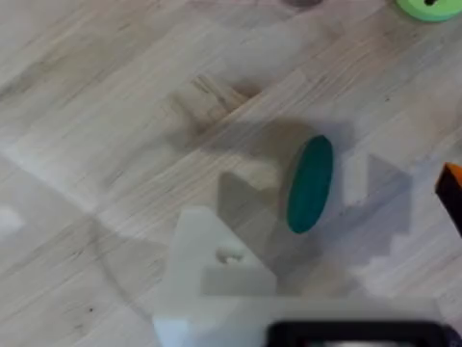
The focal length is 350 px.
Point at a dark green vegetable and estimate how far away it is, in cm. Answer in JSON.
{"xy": [310, 183], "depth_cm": 31.0}
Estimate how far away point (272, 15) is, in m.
0.347
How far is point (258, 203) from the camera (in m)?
0.331
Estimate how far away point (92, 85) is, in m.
0.333
